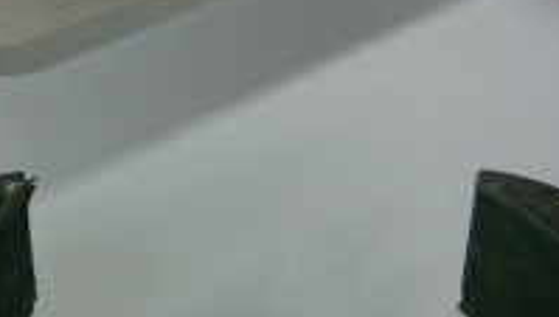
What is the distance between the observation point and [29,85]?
18.4cm

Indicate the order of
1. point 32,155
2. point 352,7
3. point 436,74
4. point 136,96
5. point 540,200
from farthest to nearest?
point 352,7, point 436,74, point 136,96, point 32,155, point 540,200

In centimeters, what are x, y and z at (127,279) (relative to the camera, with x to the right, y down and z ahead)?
(-3.7, 2.9, 14.4)

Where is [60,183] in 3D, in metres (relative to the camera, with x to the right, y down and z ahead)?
(-0.060, 0.007, 0.160)

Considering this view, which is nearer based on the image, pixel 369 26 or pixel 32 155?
pixel 32 155

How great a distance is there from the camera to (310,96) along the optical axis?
0.195 metres

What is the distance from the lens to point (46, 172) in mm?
162

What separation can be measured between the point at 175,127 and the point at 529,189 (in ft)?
0.386

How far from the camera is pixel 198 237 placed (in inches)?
6.09

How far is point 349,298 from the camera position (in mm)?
149

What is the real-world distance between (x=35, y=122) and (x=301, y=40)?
94mm

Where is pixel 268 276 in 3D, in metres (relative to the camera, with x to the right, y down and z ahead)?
(-0.003, 0.029, 0.150)

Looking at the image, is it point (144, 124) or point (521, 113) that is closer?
point (144, 124)

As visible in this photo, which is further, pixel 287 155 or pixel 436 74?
pixel 436 74

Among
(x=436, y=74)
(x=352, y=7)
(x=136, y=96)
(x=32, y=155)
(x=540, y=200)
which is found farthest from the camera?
(x=352, y=7)

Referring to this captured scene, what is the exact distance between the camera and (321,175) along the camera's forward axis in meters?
0.173

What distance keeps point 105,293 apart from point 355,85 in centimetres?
10.4

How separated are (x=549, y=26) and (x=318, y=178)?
0.118 meters

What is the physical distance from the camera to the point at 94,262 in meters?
0.146

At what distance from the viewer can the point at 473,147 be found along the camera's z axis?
0.188 m

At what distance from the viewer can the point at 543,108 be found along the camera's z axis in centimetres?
20.3

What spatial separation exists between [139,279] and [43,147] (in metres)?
0.052

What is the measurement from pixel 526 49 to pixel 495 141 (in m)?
0.050
